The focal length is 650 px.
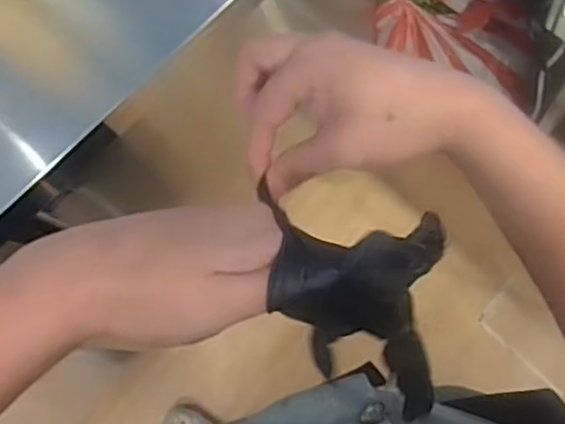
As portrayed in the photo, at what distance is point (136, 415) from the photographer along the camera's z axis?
137.6cm

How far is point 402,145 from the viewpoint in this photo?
13.02 inches

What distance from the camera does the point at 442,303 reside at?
135.5 cm

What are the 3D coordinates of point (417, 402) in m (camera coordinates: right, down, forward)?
(0.080, 0.109, 0.383)

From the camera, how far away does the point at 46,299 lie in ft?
0.983

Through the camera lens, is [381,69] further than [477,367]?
No

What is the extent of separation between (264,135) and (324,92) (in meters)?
0.044

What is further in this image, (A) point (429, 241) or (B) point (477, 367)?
(B) point (477, 367)

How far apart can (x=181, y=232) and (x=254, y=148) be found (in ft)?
0.236

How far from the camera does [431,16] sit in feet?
3.383

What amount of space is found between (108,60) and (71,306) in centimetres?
57.6

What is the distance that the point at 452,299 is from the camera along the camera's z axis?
1342mm

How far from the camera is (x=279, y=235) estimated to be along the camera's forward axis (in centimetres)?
31.2

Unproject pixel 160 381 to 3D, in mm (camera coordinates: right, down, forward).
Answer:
(-231, 329, 1387)

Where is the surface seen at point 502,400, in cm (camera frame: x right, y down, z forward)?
(17.8, 14.9, 52.0)

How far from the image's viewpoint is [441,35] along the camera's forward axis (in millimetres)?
1037

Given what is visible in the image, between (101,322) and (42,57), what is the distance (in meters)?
0.570

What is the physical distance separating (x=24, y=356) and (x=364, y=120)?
7.30 inches

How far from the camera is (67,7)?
30.06 inches

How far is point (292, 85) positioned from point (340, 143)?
1.59 inches
